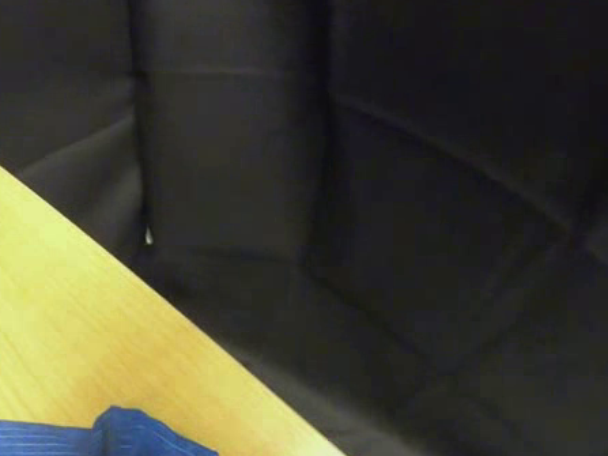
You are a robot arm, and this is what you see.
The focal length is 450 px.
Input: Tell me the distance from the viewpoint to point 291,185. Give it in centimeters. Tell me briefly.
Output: Point 291,185 sits 56.9 cm from the camera.
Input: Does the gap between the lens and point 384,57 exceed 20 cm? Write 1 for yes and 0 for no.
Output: 1
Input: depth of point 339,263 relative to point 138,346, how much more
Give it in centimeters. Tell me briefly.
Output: Behind point 138,346, at a greater camera distance, sits point 339,263, by 44.6 cm.
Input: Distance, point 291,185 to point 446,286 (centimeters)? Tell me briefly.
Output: The straight-line distance between point 291,185 and point 446,286 is 23.8 cm.
